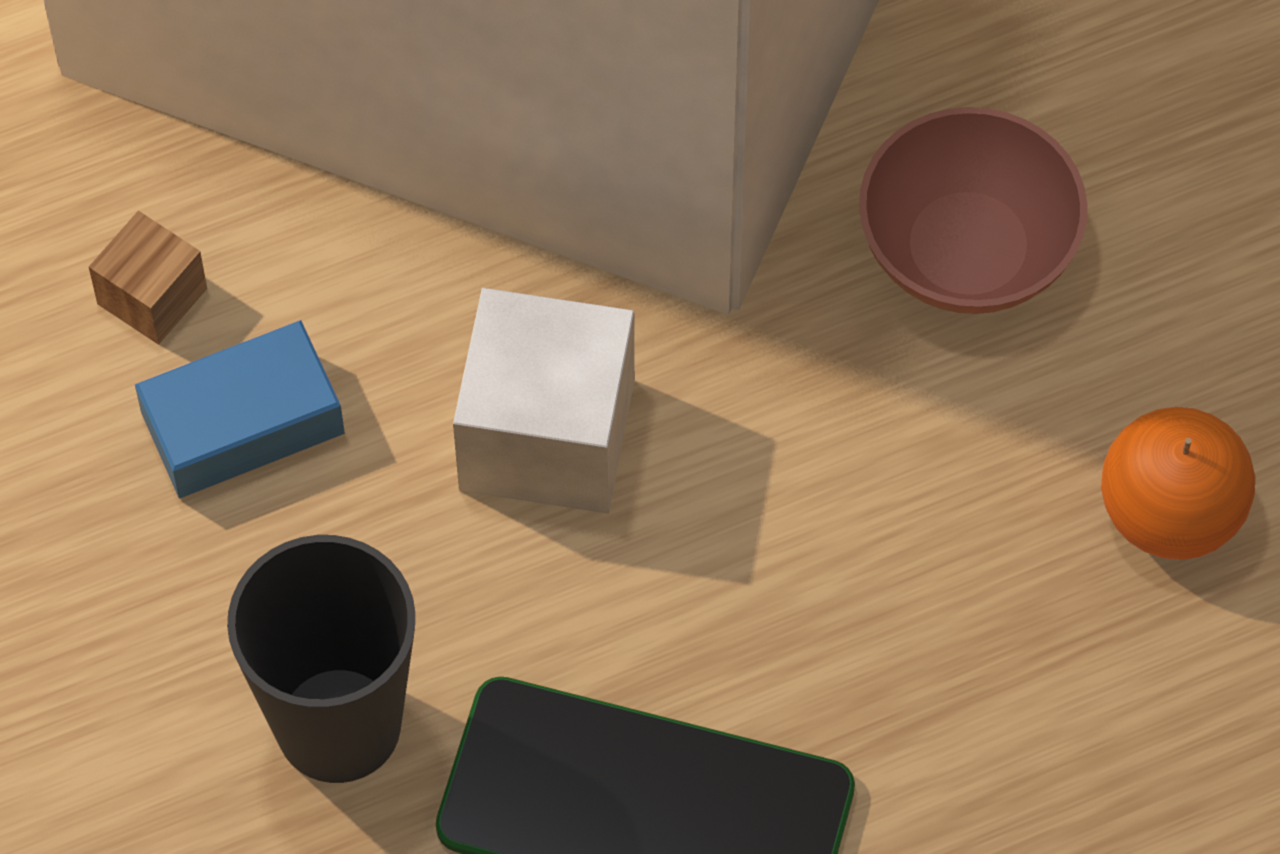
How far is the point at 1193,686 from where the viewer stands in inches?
70.52

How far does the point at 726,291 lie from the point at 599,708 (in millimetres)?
188

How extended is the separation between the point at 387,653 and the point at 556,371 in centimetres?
13.1

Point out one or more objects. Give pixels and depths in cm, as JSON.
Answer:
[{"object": "cup", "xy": [326, 649], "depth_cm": 177.6}, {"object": "phone", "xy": [629, 783], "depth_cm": 176.5}]

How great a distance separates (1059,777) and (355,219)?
0.379 metres

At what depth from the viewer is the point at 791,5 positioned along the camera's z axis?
1735 millimetres

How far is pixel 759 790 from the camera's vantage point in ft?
5.784

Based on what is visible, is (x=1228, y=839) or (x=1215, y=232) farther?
(x=1215, y=232)

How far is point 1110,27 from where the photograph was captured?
1.927m

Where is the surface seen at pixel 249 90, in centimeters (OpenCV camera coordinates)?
(-16.1, -13.9, 186.1)

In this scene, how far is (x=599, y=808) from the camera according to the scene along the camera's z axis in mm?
1760

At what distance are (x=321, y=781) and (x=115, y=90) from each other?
12.91 inches

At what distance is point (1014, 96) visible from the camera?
1.912m

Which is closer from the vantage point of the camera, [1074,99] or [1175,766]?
[1175,766]

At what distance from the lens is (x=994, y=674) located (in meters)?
1.794

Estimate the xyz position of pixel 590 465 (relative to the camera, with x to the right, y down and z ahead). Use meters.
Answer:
(-0.020, 0.015, 1.788)

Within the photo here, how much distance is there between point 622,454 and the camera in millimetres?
1838
